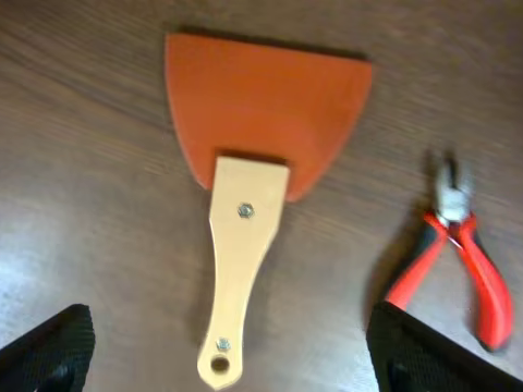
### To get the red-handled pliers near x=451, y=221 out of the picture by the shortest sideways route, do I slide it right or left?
Right.

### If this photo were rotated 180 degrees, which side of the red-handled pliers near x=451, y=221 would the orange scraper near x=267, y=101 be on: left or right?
Right.

